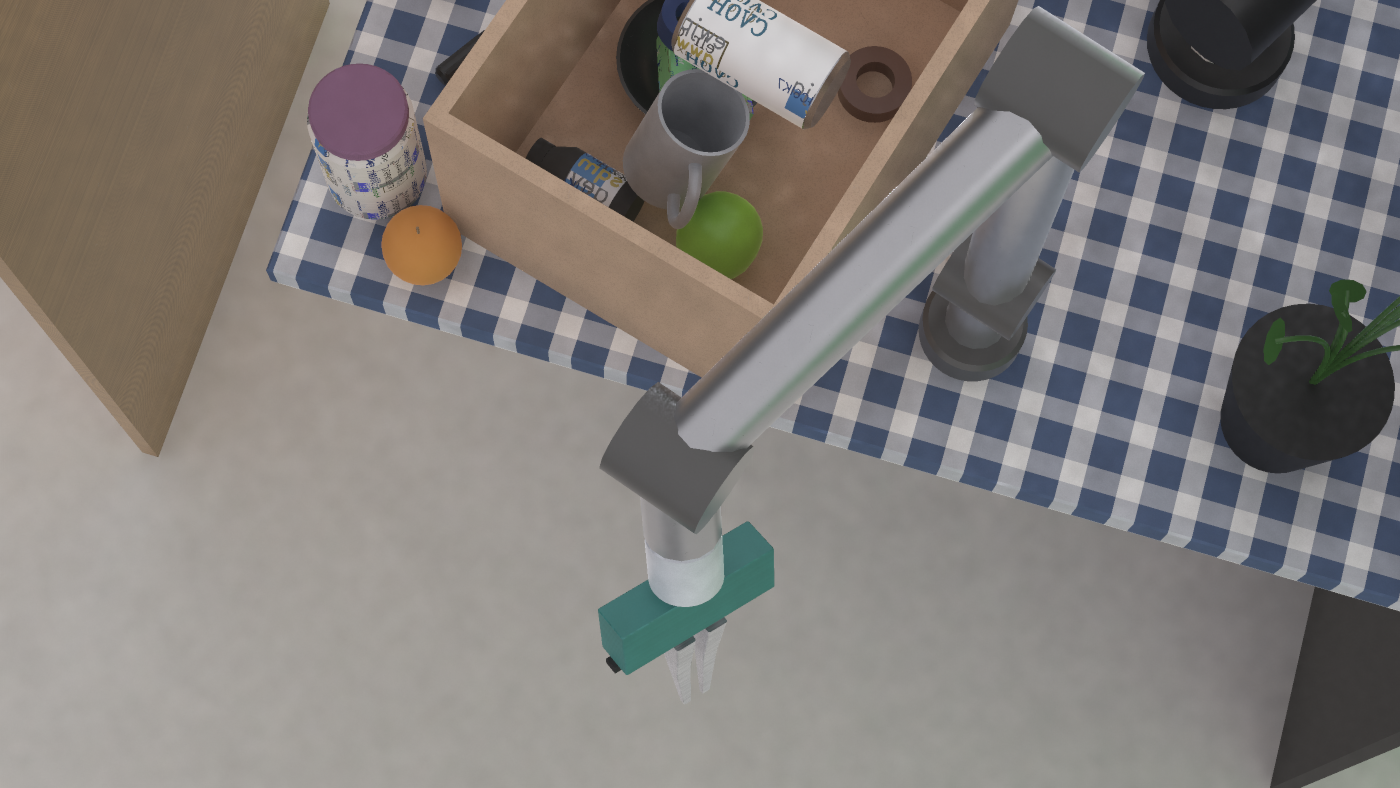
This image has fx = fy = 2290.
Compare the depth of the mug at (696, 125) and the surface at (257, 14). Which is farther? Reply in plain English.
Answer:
Looking at the mug at (696, 125) and the surface at (257, 14), the one further back is the surface at (257, 14).
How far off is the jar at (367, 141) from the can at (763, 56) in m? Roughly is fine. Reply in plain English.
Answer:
The estimated distance from the jar at (367, 141) to the can at (763, 56) is 0.3m.
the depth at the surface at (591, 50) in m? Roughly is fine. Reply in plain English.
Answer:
From the viewpoint of this photo, the surface at (591, 50) is 1.9m away.
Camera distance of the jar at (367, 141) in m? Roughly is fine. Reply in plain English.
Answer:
In this image, the depth of the jar at (367, 141) is roughly 1.7m.
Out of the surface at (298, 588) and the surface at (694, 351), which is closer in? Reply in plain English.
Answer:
Weighing the surface at (298, 588) against the surface at (694, 351) for camera distance, the nearer is the surface at (694, 351).
